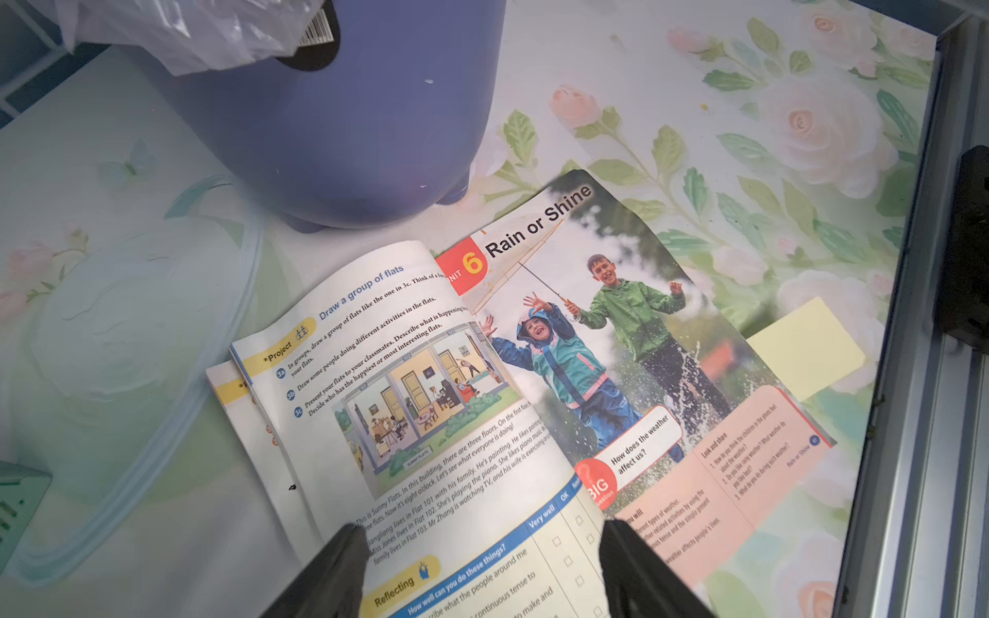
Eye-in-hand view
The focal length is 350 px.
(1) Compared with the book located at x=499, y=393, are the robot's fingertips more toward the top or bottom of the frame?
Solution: The robot's fingertips are closer to the bottom edge than the book located at x=499, y=393.
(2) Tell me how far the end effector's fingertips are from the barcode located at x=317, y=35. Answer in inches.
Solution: Something like 6.5 inches.
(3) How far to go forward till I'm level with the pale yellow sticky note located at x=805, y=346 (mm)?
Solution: Approx. 160 millimeters.
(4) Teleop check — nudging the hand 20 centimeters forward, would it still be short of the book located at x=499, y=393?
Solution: no
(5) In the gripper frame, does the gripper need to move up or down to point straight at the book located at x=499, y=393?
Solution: In gripper coordinates, the vertical direction toward the book located at x=499, y=393 is down.
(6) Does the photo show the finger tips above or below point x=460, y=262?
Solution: The finger tips appear below point x=460, y=262 in the photo.
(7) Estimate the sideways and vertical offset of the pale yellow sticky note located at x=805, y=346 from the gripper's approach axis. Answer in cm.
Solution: You'd move 23.9 centimeters to the right and 4.3 centimeters down.
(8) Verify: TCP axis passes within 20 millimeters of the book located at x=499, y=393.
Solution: no
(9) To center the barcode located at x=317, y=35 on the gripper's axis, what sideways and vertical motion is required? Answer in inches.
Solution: The sideways and vertical offset from the gripper's axis to the barcode located at x=317, y=35 is 2.4 inches to the left and 4.7 inches up.
